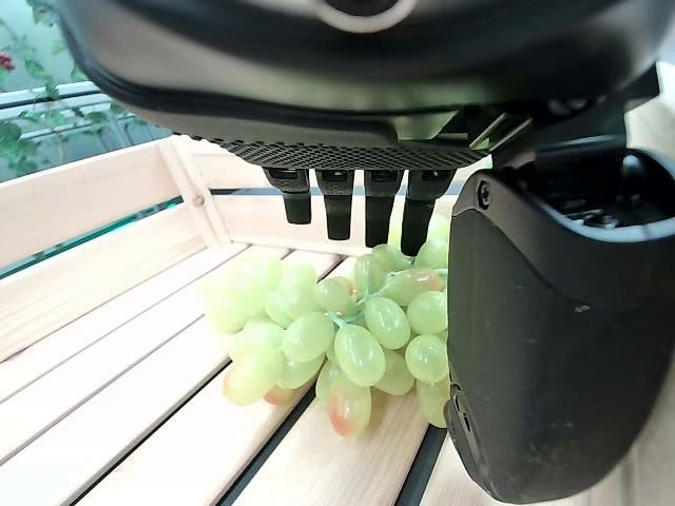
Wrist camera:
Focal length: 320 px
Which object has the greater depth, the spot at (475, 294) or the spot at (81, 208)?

The spot at (81, 208)

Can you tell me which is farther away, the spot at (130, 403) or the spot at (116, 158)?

The spot at (116, 158)

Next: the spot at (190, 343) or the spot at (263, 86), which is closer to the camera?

The spot at (263, 86)

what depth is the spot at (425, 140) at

7.4 centimetres

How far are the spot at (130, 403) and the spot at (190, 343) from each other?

5.3 centimetres

